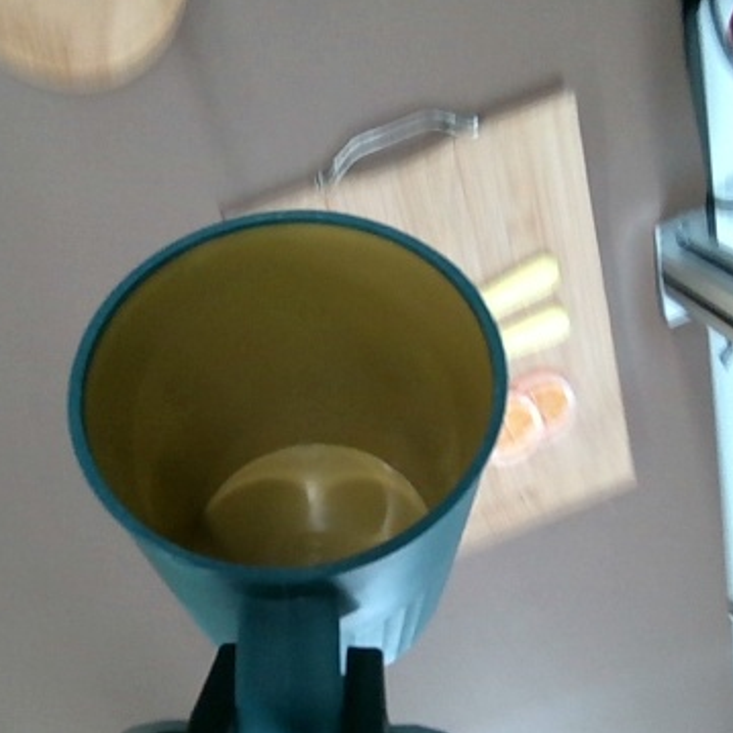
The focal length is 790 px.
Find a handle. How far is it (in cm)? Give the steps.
Location: (433, 119)
Opposite edges: (332, 163), (473, 114)
Size in pixels = √((473 - 332)² + (163 - 114)²) = 149 px
Actual size ≈ 9.6 cm
Distance from the camera = focal length · actual size / size in pixels = 790 · 9.6 / 149 = 50.9 cm
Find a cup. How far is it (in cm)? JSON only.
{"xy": [288, 382], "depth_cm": 18.3}
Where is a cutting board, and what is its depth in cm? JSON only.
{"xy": [76, 5], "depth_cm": 43.1}
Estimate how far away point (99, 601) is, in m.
0.651
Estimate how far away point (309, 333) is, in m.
0.172
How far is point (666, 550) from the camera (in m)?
0.752
